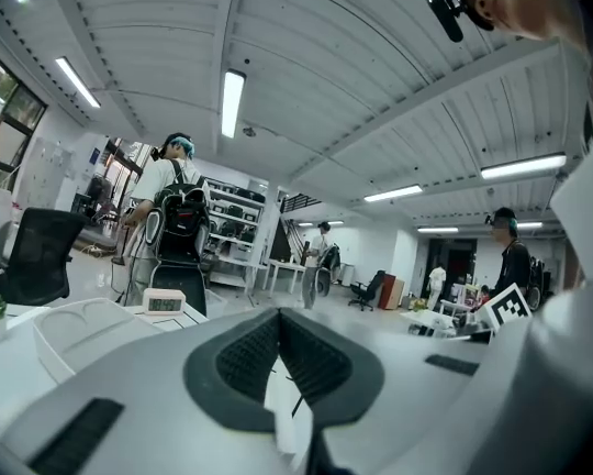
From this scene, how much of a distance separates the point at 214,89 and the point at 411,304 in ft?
22.378

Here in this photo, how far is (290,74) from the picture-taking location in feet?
4.342

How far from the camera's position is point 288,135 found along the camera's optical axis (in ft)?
8.114

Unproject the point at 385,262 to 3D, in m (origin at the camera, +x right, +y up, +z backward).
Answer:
(2.644, -0.742, -4.648)

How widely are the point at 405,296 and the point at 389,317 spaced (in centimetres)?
178.0

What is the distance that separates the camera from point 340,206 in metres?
4.685

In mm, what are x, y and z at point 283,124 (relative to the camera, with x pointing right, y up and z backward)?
(-161, 1727, -2211)

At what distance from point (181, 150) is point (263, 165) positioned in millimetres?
3005

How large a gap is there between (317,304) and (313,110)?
3.639 meters

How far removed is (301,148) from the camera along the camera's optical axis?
2.729 m

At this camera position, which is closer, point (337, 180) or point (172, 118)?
point (172, 118)

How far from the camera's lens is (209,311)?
5.218 feet

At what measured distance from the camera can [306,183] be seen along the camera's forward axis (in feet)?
13.647

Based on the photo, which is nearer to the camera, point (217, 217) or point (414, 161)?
point (414, 161)

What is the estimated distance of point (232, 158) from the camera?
129.43 inches

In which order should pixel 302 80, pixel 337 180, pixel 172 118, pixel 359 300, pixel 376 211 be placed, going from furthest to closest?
pixel 376 211 → pixel 359 300 → pixel 337 180 → pixel 172 118 → pixel 302 80

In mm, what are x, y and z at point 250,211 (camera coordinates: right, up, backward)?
(-961, 547, -3369)

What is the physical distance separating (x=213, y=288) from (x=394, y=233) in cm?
491.7

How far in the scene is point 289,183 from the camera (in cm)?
386.1

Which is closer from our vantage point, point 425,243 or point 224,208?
point 224,208

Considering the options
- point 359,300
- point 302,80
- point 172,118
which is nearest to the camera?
point 302,80

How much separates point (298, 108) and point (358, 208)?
3515 mm

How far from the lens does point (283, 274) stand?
446.4 centimetres
